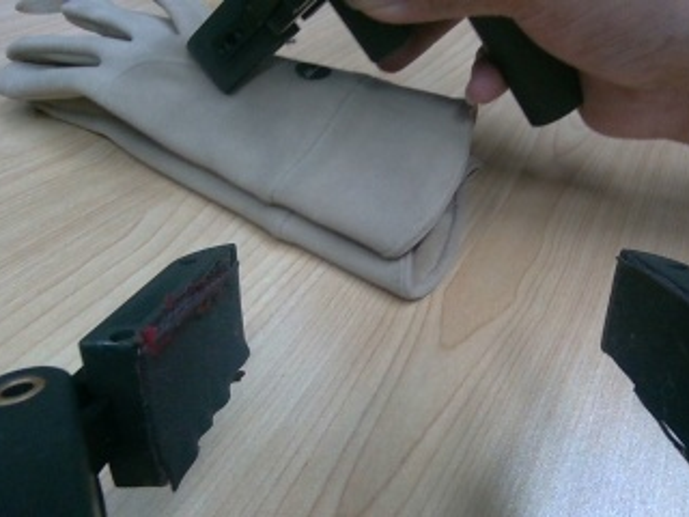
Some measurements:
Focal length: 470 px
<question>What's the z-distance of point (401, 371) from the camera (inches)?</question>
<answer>I'd say 5.6 inches.</answer>
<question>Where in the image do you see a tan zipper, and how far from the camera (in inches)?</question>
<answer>I don't see the tan zipper anywhere in the frame.</answer>
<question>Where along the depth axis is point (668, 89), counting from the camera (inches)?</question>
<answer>5.4 inches from the camera.</answer>
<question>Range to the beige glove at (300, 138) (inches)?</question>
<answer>About 7.2 inches.</answer>
